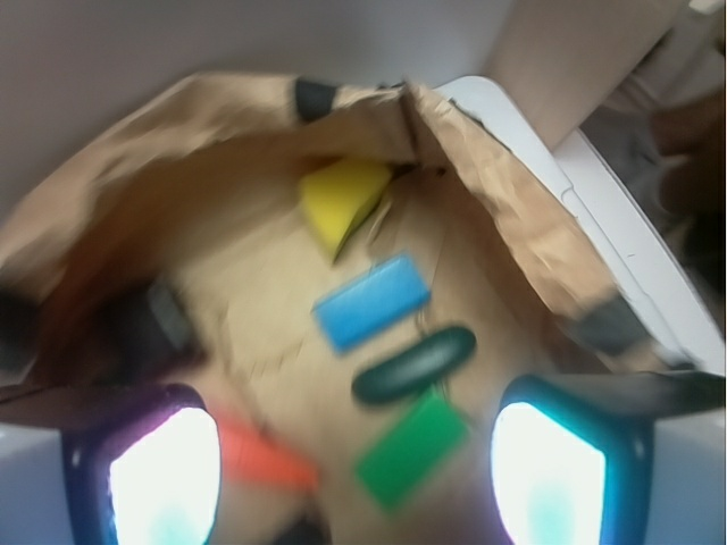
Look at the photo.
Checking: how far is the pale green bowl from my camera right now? I can't find the pale green bowl in this picture.
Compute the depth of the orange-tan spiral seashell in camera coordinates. This photo doesn't show any orange-tan spiral seashell.
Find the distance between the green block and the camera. 17.8 cm.
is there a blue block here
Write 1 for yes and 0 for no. 1
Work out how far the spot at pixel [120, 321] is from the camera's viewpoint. 17.7 cm.
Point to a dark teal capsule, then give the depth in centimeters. [414, 363], 18.4 cm
